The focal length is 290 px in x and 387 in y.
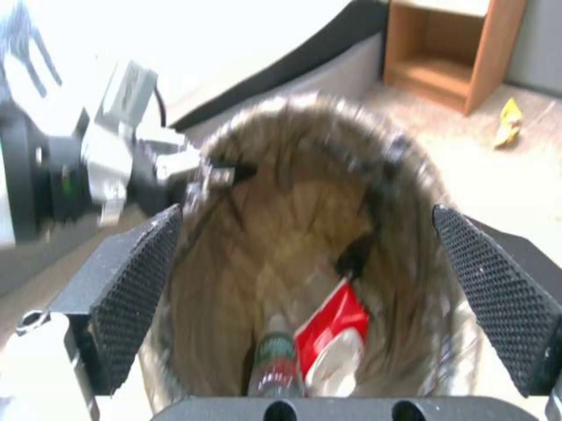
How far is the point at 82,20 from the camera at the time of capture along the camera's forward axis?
1.986 feet

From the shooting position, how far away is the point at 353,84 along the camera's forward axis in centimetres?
118.7

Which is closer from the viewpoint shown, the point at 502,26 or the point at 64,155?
the point at 64,155

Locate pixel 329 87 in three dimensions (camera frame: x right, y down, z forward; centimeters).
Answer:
(18.0, -35.6, 109.5)

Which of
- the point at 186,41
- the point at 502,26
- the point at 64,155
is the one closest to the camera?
the point at 64,155

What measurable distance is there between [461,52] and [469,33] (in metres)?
0.062

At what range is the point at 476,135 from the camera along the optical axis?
1000 millimetres

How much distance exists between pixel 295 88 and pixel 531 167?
75.9 cm

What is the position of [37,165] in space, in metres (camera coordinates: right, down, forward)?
(-0.184, -0.026, 0.214)

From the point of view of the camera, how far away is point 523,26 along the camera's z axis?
43.81 inches

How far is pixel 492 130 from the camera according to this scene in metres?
1.004

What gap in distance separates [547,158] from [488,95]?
331mm

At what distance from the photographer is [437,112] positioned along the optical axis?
112.7 cm

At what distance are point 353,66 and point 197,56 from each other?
0.653 meters

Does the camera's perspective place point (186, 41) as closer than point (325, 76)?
Yes

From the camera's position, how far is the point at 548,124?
3.213ft

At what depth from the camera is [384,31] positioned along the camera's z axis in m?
1.219
